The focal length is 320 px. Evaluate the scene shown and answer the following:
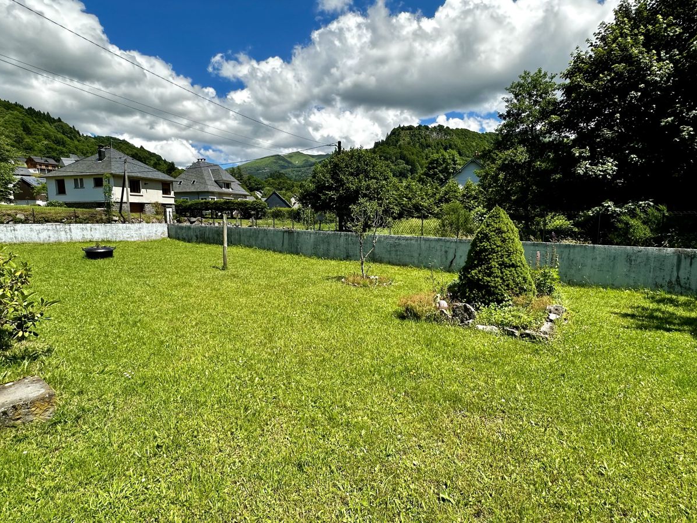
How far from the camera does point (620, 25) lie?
11086 millimetres

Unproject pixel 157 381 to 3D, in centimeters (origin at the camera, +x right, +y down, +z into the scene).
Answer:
(-211, 132, 351)

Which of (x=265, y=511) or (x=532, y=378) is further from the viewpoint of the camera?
(x=532, y=378)

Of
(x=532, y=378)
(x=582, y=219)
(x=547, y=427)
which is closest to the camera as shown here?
(x=547, y=427)

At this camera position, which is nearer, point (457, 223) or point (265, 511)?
point (265, 511)

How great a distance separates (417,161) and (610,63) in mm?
53331

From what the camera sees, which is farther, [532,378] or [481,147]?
[481,147]

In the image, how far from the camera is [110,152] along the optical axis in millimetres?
29367

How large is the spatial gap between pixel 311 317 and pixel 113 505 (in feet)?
12.5

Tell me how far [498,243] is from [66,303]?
822 cm

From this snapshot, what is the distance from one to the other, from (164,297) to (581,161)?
12720mm

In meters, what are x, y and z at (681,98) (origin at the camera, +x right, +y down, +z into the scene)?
(9.77, -4.79, 9.49)

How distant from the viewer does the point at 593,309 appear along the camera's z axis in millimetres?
6240

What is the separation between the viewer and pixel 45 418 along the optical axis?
9.21 ft

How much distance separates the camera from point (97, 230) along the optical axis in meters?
17.7

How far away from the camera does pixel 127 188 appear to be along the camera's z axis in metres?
23.8

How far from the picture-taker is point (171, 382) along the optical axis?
3.48 metres

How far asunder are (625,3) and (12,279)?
1853cm

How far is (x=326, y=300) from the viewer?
6.74m

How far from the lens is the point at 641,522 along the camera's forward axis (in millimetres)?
1946

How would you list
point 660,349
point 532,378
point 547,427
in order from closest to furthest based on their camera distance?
point 547,427, point 532,378, point 660,349

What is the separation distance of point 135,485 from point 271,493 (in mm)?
939

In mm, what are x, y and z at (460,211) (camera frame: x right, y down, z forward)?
(3836, -1715, 11026)
